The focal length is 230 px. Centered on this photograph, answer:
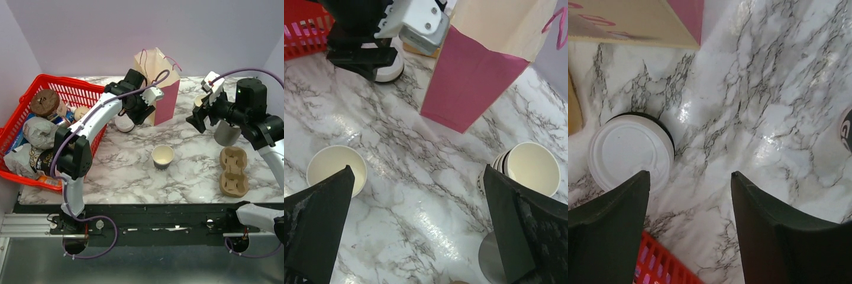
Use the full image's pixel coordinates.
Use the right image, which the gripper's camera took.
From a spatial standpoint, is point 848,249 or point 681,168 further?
point 681,168

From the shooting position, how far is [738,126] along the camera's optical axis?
27.8 cm

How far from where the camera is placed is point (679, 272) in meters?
0.319

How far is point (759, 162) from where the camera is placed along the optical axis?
0.290 metres

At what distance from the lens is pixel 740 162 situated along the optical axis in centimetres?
29.2

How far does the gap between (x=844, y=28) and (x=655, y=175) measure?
252 mm

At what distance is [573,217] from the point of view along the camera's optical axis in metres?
0.069

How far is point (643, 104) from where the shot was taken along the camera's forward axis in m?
0.274

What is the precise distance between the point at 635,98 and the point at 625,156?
0.069 meters

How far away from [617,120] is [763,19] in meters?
0.186

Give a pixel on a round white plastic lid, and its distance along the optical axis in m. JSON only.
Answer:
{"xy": [631, 158], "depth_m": 0.257}

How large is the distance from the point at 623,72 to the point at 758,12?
0.527 feet

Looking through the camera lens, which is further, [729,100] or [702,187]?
[702,187]

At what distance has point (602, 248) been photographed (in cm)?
7.0

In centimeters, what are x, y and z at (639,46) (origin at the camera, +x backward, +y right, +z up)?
(-25.5, -7.8, 10.6)

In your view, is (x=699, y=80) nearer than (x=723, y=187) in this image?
Yes

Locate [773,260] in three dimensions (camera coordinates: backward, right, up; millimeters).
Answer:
(-63, 17, -32)

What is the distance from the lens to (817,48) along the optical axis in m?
0.249
